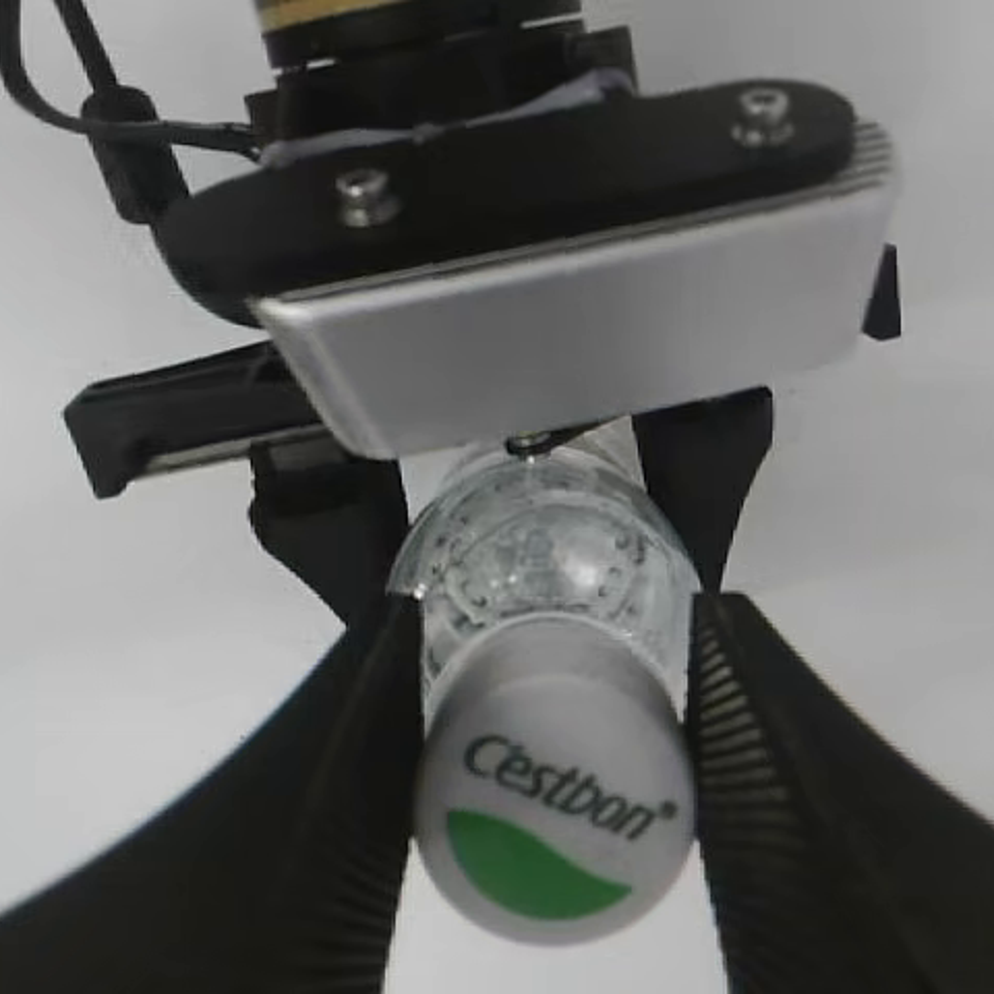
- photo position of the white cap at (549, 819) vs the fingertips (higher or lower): lower
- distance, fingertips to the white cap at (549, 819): 19 mm
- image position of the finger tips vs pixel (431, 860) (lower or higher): higher
